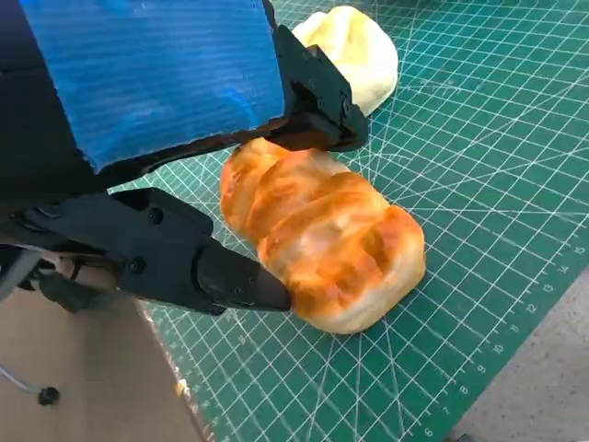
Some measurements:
How far does the camera sit from the surface at (316, 260)? Report lengths in centimetres. Digits only.
13.1
Compute the norm of the vector from the surface at (562, 274) to the surface at (347, 357). Report lengths in centimetres. Digits only.
8.6
How far apart, point to point, are the surface at (442, 405) and the surface at (419, 413)? Report lengths in centimetres. Digits only.
0.8
The surface at (442, 405) — depth? Report lengths in centimetres. Digits only.
12.5
how far between the surface at (282, 352) and the surface at (316, 260)
Report lengths in centimetres. Digits only.
5.5
How far away from the viewer does the surface at (282, 352) sit? Report lengths in centimetres. Digits only.
16.0
How do the surface at (419, 413) and the surface at (347, 357) compare, which is closer to the camera?
surface at (419, 413)
From this vantage point, how far off is the surface at (562, 274)? Report lengths in centimetres. Digits only.
13.0
